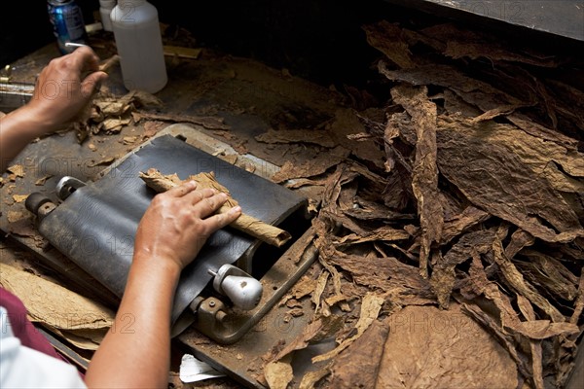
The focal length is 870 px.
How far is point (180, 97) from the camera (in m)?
1.53
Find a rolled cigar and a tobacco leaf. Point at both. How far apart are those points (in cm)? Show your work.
Rolled cigar: at (230, 203), depth ≈ 117.4 cm
Tobacco leaf: at (424, 165), depth ≈ 117.1 cm
Offset in the image plane ≈ 26.6 cm
Depth offset = 117.4 − 117.1 = 0.3 cm
Distance = √(offset in the image plane² + depth offset²) = √(26.6² + 0.3²) = 26.6 cm
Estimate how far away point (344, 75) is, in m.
1.53
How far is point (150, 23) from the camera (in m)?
1.45
